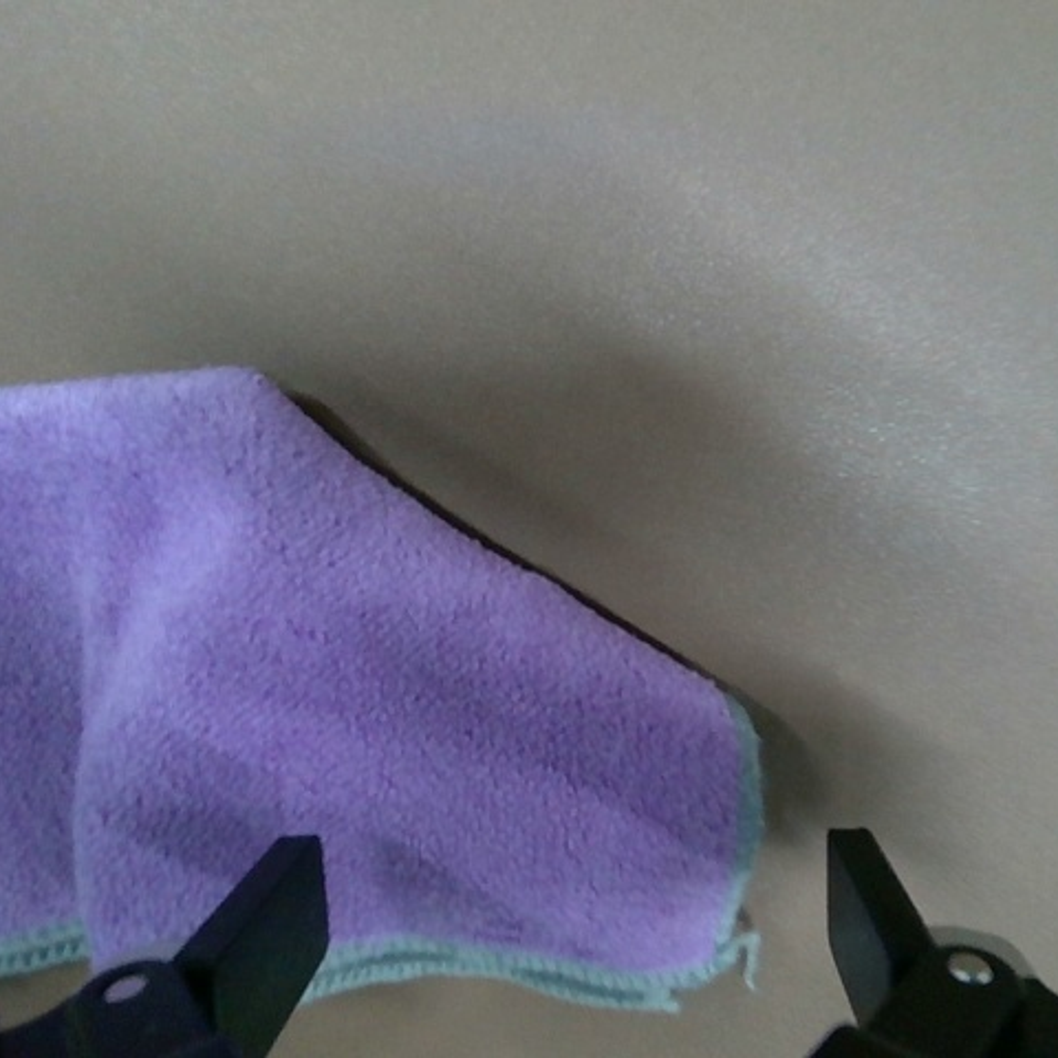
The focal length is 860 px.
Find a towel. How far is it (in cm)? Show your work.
Position in the image: (212, 644)
Edges: (335, 991), (345, 451)
Apparent span = sqrt((345 - 335)**2 + (991 - 451)**2) = 540 px
True span ~ 10.4 cm
Distance = focal length * true span / apparent span = 860 * 10.4 / 540 = 16.6 cm
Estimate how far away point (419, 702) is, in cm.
15.7
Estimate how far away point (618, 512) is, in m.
0.165
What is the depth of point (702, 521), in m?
0.163
